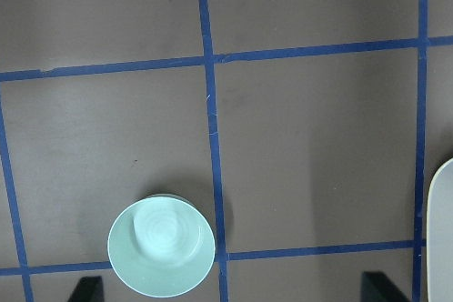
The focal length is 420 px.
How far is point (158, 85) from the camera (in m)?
0.474
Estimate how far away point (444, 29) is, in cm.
45.9
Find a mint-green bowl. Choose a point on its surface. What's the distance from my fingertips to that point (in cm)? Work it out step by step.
Where the fingertips would meet: pixel (229, 284), depth ~ 16.0 cm
Mint-green bowl: pixel (161, 240), depth ~ 50.6 cm
Forward = object depth - fingertip depth = 50.6 - 16.0 = 34.6 cm
Right of the fingertips ~ -5.5 cm
Down from the fingertips ~ 7.2 cm
Distance = sqrt(forward**2 + right**2 + down**2) = sqrt(34.6**2 + (-5.5)**2 + 7.2**2) = 35.8 cm
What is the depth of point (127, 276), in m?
0.474
